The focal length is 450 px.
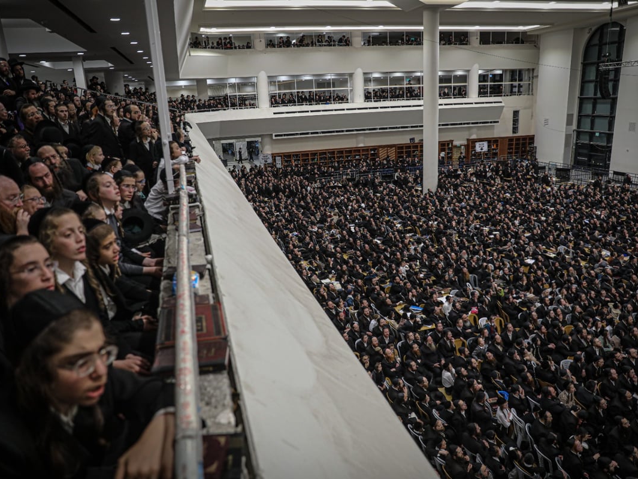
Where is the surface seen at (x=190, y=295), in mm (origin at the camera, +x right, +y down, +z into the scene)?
(-457, 200, 1622)

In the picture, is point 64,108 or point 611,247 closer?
point 64,108

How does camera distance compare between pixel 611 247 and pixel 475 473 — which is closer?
pixel 475 473

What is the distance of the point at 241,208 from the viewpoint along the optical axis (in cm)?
592

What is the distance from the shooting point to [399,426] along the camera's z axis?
103 inches

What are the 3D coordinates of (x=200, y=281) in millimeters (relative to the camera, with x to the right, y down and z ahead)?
(-708, 252, 2743)

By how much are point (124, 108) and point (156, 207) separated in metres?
5.04

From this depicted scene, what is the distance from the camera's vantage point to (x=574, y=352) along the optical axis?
7826 millimetres

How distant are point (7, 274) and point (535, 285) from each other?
10479 millimetres

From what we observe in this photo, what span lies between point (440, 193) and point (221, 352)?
61.7ft

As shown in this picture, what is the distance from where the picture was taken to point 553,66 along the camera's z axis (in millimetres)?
25931

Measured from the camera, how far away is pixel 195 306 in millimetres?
2140

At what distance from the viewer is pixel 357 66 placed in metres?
26.4

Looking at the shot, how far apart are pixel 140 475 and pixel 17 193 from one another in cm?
204

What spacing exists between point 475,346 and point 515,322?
1.72m

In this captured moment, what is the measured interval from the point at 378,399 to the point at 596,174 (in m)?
24.7

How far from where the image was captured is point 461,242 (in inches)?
517

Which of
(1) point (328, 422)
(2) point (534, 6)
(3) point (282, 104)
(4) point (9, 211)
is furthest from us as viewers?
(3) point (282, 104)

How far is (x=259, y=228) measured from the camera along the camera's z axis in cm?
554

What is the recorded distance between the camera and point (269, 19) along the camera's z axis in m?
21.1

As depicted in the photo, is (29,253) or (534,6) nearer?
(29,253)

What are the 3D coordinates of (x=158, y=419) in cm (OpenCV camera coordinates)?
(-42, 47, 120)

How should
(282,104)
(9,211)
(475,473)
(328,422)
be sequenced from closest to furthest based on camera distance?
1. (328,422)
2. (9,211)
3. (475,473)
4. (282,104)
